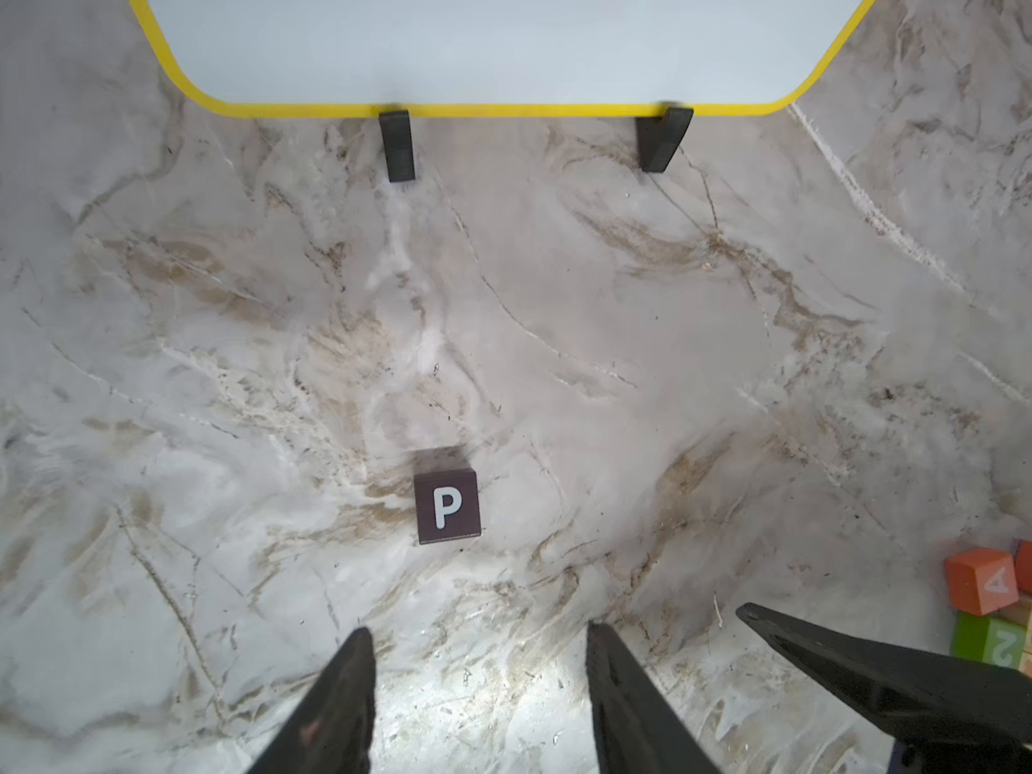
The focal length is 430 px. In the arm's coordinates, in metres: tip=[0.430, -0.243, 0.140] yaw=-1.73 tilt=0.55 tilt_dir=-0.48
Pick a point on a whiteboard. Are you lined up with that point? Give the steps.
Whiteboard: at (506, 53)
Spot straight below the gripper: (442, 529)
Error right in the picture ≈ 0.025 m
Error up in the picture ≈ 0.193 m
Picture right, in the arm's axes = (cos(yaw), sin(yaw)) = (cos(-1.73), sin(-1.73)) = (-0.159, -0.987)
Picture up, in the arm's axes = (-sin(yaw), cos(yaw)) = (0.987, -0.159)
Move = error right × picture right + error up × picture up = 0.025 × (-0.159, -0.987) + 0.193 × (0.987, -0.159) = (0.187, -0.055) m
Goal = tip + move = (0.430, -0.243) + (0.187, -0.055) = (0.617, -0.298) m
Length of the move = √(0.187² + (-0.055)²) = 0.195 m
Lined up (within 0.02 m)? 0.195 ≥ 0.02, so no
